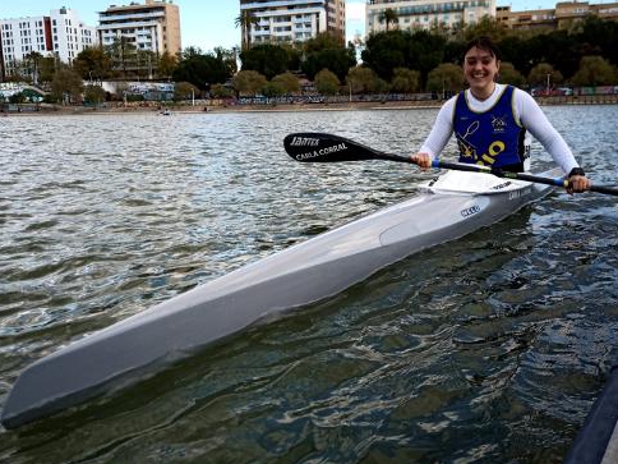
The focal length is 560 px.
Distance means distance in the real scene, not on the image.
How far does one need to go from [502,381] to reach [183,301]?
8.30 feet

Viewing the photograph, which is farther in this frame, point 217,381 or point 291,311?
point 291,311

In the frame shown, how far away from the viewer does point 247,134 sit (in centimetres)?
3513

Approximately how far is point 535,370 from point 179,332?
2.79 metres

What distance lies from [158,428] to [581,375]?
312 centimetres

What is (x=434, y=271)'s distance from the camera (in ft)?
21.3

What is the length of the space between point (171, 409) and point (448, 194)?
4.96 metres

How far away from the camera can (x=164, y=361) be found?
4.29m

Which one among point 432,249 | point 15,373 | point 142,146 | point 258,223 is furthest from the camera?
point 142,146

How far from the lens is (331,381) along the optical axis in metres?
4.24

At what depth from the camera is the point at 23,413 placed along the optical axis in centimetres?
367

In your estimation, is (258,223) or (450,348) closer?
(450,348)

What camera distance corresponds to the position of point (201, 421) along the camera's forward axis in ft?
12.4

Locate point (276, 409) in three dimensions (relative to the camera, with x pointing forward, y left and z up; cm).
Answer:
(386, 22, -122)

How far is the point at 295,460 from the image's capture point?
335 cm

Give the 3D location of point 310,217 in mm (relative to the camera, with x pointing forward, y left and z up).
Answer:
(9944, -36, 251)

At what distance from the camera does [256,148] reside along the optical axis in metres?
24.3

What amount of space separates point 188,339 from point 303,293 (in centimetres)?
132

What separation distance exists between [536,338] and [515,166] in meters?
3.67

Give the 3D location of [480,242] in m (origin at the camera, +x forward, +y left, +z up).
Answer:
(7.63, -2.36, -0.14)

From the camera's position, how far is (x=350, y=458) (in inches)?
132

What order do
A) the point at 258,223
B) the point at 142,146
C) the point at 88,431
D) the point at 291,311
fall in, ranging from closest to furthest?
the point at 88,431 → the point at 291,311 → the point at 258,223 → the point at 142,146

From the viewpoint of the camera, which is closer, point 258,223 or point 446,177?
point 446,177
